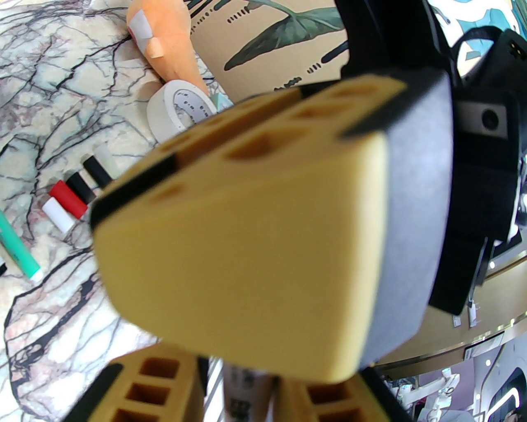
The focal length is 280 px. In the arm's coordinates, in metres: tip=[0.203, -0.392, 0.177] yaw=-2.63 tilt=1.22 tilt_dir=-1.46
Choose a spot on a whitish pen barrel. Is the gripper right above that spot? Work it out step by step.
Whitish pen barrel: pixel (246, 388)
Going straight down, the gripper lands at: (81, 330)
Offset right in the picture ≈ -0.010 m (measured parallel to the ground, though from here the point appears right of the landing spot)
Offset up in the picture ≈ -0.021 m
Picture right, in the arm's axes = (cos(yaw), sin(yaw)) = (cos(-2.63), sin(-2.63)) = (-0.872, -0.490)
Picture up, in the arm's axes = (-sin(yaw), cos(yaw)) = (0.490, -0.872)
Move = offset right × picture right + offset up × picture up = -0.010 × (-0.872, -0.490) + (-0.021) × (0.490, -0.872) = (-0.002, 0.023) m
New position = tip + move = (0.203, -0.392) + (-0.002, 0.023) = (0.201, -0.369) m
Length of the move = √((-0.002)² + 0.023²) = 0.023 m
Lined up (within 0.02 m)? 0.023 ≥ 0.02, so no
